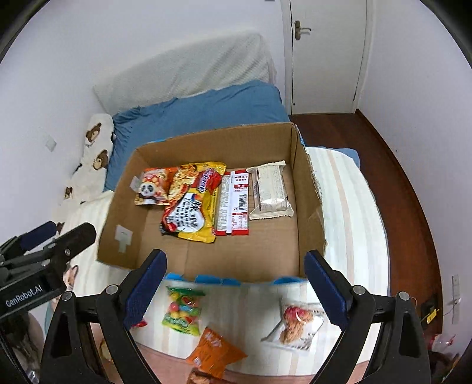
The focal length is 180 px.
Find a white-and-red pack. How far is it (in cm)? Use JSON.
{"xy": [232, 219], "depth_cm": 32.0}
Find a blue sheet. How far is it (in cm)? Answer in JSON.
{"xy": [254, 102], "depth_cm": 105.1}
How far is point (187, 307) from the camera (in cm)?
26.0
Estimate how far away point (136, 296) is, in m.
0.068
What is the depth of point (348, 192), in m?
0.299
